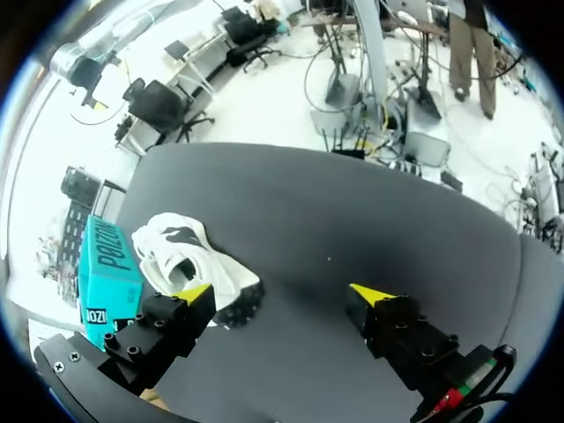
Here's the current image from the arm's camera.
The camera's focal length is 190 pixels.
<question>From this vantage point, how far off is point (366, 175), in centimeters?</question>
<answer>23.0</answer>
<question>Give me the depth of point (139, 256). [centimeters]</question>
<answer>23.1</answer>
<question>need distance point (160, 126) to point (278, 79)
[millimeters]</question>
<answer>1421</answer>
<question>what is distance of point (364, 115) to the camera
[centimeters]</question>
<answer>87.0</answer>
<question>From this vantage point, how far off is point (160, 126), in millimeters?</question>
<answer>1519</answer>
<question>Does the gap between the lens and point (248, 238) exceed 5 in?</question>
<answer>yes</answer>
